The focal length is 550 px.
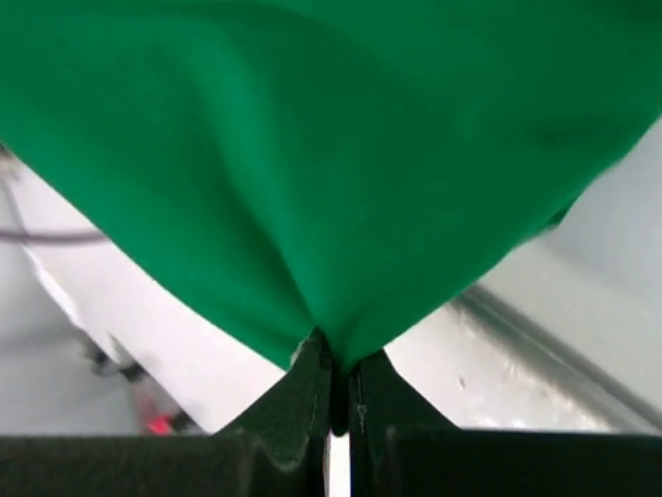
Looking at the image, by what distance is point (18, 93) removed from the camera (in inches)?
7.26

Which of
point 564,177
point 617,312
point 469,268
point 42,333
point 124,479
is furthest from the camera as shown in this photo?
point 42,333

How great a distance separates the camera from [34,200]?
723 mm

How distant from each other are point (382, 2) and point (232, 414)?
1.784ft

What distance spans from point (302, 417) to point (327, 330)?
0.05 m

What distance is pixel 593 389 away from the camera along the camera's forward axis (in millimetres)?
262

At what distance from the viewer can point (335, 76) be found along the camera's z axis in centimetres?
17.8

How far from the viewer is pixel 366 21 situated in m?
0.18

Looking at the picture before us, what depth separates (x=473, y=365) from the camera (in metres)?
0.31

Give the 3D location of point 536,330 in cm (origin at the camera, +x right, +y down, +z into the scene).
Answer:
(10.1, 4.1, 26.9)

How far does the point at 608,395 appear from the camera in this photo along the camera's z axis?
0.26m

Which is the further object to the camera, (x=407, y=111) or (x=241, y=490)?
(x=407, y=111)

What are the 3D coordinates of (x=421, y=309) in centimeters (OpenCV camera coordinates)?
(2.3, 1.6, 14.1)

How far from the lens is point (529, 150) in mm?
172

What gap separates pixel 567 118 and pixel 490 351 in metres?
0.16

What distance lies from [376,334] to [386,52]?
0.320 ft

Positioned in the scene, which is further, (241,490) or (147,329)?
(147,329)

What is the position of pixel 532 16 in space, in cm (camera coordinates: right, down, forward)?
(6.4, -7.4, 17.2)

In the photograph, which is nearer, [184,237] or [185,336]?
[184,237]

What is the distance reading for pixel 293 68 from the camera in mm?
176

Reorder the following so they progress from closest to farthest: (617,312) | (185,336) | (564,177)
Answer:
(564,177)
(617,312)
(185,336)

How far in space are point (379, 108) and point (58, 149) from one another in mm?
105

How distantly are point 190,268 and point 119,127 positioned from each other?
0.172ft
